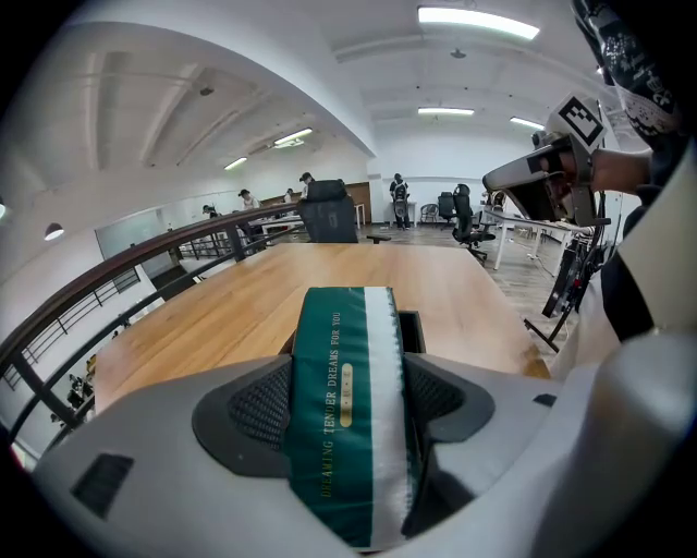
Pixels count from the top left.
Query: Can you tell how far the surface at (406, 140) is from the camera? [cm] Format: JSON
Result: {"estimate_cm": 360}
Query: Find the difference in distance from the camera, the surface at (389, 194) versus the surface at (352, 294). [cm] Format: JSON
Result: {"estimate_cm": 441}
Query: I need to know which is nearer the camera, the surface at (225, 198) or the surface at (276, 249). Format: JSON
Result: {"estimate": "surface at (276, 249)"}
